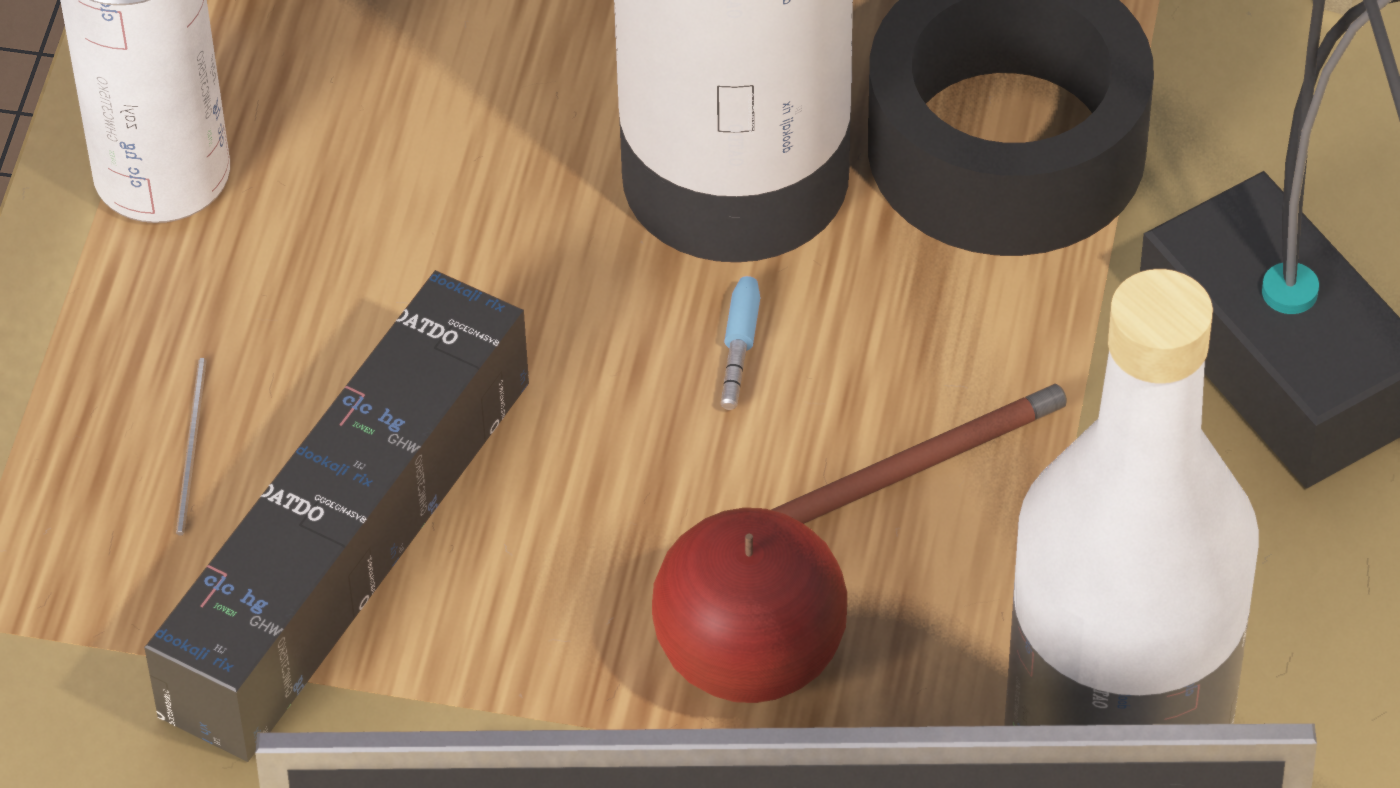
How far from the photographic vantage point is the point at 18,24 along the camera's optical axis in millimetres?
2805

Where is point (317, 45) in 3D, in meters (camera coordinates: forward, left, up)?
(1.870, 0.151, 0.138)

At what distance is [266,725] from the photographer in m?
1.670

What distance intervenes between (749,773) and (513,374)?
34.7 cm

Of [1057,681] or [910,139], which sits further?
[910,139]

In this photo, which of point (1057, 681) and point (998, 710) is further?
point (998, 710)

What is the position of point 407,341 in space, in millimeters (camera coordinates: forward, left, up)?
(1722, 107, 19)

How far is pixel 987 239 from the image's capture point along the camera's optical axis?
5.888 feet

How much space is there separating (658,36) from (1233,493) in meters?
0.337

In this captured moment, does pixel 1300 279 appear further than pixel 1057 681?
Yes

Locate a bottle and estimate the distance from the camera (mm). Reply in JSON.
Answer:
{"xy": [1136, 541], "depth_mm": 1457}

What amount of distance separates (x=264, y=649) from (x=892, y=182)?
325mm

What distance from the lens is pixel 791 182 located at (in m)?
1.771

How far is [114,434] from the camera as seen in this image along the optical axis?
5.762 ft

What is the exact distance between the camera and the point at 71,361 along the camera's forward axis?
1777 millimetres

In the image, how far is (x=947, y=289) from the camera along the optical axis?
5.879 feet

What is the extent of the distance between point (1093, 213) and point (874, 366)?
0.105 meters

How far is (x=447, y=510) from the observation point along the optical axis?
1.733m
